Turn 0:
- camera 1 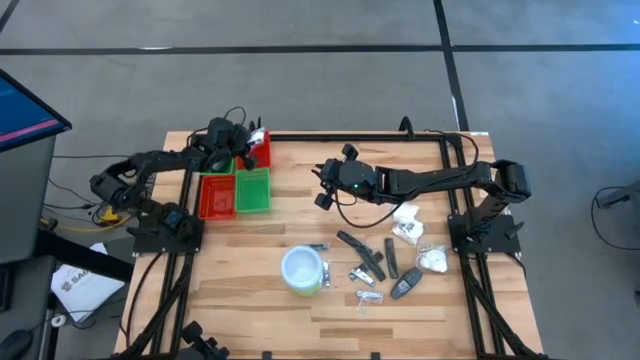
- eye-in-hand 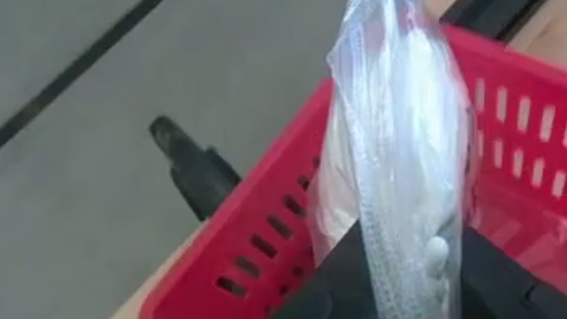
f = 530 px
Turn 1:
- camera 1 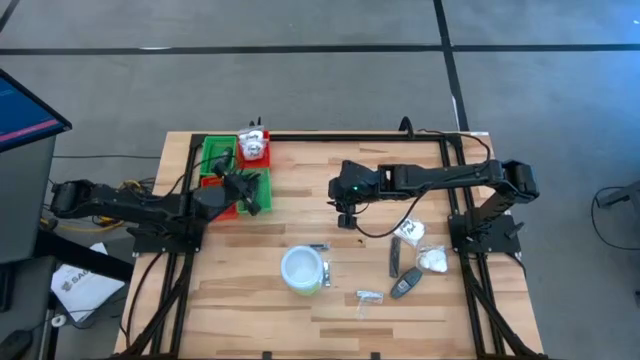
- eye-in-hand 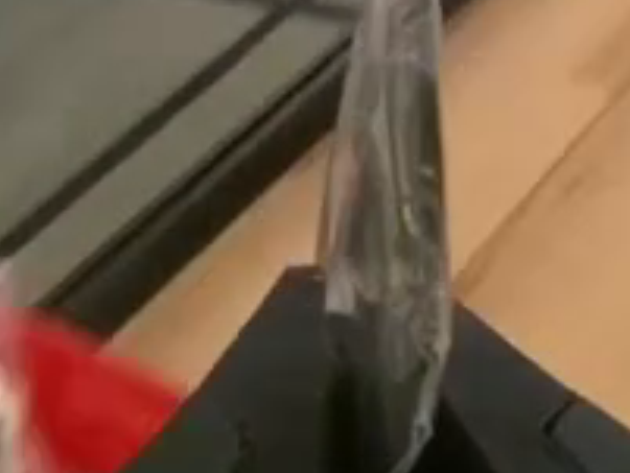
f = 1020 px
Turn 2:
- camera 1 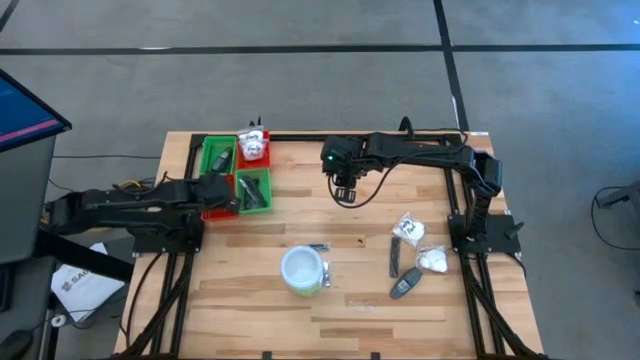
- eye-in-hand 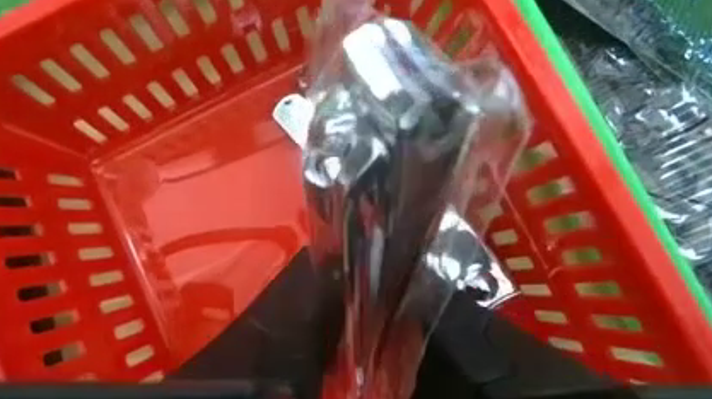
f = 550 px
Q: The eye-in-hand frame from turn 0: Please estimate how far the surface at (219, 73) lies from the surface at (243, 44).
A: 0.11 m
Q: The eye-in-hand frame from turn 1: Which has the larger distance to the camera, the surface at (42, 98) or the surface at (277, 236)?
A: the surface at (42, 98)
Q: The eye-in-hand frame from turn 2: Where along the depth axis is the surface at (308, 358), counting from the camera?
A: 0.07 m
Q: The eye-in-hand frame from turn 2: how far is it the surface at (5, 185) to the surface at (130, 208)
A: 0.04 m
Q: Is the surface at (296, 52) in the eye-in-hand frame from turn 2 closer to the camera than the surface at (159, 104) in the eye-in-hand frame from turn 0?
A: yes
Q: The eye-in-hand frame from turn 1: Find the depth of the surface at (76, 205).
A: 2.01 m
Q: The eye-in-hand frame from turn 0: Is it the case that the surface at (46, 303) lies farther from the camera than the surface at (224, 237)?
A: yes
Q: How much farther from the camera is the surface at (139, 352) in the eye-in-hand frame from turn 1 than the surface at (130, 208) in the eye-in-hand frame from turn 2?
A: 0.20 m
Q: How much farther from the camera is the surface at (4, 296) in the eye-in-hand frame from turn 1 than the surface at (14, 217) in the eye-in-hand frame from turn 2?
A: 0.16 m
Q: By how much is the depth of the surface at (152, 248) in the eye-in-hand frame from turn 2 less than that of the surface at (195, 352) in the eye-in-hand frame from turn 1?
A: 0.20 m
